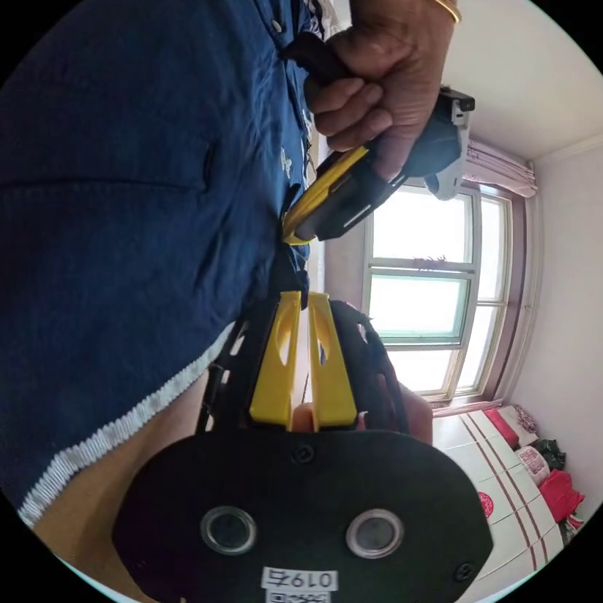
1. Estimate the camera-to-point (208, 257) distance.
~0.17 m.
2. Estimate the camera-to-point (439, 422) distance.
~3.16 m.
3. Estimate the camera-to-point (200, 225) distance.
~0.15 m.
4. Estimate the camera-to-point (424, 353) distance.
~3.34 m.
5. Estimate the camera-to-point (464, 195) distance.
~2.30 m.
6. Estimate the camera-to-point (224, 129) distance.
~0.14 m.
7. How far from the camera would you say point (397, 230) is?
~2.71 m.
